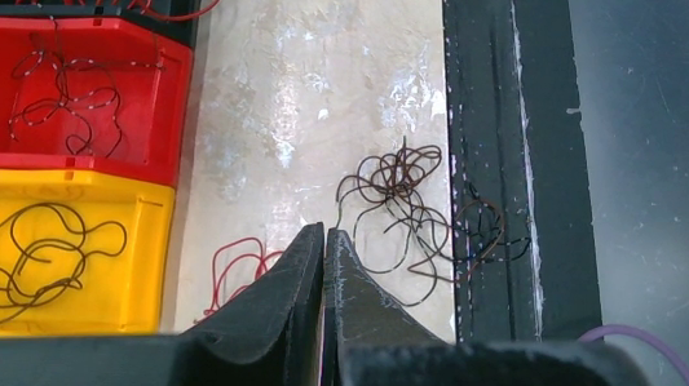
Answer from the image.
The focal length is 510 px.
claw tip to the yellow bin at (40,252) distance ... 371 millimeters
